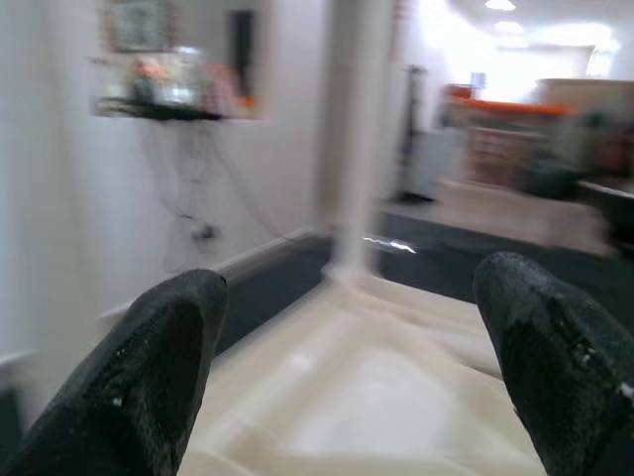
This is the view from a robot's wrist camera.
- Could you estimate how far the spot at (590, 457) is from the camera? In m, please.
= 0.06
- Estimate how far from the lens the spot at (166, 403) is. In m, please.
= 0.07
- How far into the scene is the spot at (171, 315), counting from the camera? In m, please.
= 0.07
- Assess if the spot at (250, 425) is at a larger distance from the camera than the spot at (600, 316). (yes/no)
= Yes.
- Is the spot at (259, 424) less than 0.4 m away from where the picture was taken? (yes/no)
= Yes.
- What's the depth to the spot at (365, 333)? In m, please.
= 0.37
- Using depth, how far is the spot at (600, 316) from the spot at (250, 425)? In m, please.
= 0.24
